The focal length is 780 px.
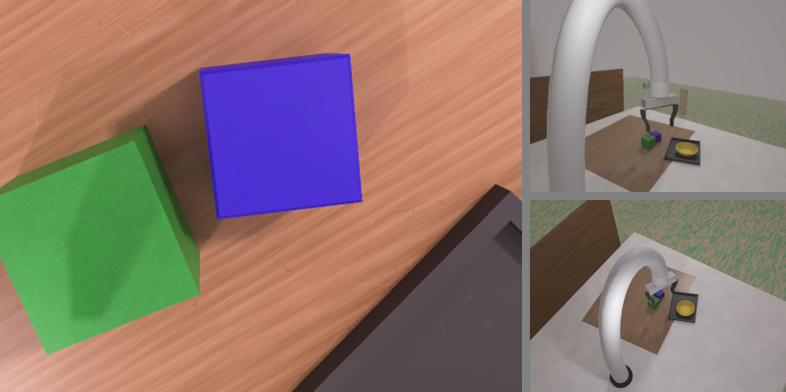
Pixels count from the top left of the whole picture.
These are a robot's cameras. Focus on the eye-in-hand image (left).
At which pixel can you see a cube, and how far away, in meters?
(281, 134), 0.184 meters

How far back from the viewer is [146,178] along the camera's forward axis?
179 millimetres

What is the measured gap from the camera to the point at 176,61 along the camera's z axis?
8.42 inches

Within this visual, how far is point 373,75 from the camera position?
219 millimetres

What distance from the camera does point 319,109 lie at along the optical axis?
0.603 feet

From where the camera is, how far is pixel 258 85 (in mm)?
182

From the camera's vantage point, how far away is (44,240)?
180 mm

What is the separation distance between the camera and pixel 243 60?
21.5 cm

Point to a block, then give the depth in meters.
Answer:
(93, 240), 0.181 meters

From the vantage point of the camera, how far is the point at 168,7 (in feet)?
0.693
